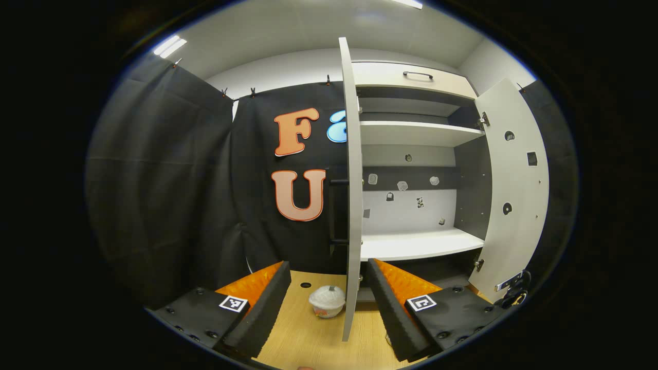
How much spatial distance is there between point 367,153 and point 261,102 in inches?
31.99

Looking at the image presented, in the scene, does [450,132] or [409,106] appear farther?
[409,106]

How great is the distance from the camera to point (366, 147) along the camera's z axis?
721mm

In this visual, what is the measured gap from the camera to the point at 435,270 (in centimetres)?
53.9

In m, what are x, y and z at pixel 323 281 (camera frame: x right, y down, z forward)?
(-0.025, 0.593, 0.767)

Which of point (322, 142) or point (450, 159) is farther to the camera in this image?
point (322, 142)

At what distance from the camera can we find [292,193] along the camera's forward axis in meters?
0.887

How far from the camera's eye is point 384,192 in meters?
0.701

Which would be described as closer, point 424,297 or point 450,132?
point 424,297

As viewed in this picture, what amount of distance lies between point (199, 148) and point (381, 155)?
0.908m

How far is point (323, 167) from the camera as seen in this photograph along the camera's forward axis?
862 mm

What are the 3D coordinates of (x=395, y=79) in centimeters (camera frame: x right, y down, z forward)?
(23.8, -43.4, 42.9)

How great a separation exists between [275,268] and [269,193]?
2.745 feet

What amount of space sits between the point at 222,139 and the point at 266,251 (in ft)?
2.695

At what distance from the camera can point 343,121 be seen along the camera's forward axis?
84.1cm

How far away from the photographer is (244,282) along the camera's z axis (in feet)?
0.302

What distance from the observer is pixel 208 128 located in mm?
691

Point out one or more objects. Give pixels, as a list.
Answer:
- white toy [327,300]
